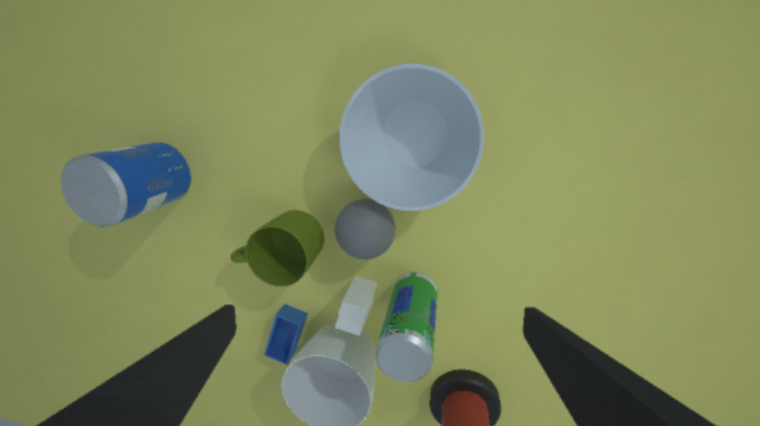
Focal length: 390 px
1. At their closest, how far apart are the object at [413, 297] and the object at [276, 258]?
~10 centimetres.
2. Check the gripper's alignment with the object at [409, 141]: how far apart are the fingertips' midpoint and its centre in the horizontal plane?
~3 centimetres.
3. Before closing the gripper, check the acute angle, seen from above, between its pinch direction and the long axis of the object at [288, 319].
~71°.
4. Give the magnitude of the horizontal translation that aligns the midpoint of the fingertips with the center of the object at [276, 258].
~19 centimetres.
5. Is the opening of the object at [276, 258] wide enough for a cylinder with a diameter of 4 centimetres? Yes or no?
Yes.
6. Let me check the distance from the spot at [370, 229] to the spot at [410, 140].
~11 centimetres.
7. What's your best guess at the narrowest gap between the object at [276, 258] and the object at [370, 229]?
~3 centimetres.
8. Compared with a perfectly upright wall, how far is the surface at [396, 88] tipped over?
~29°.
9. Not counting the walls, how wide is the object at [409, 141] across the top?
~13 centimetres.
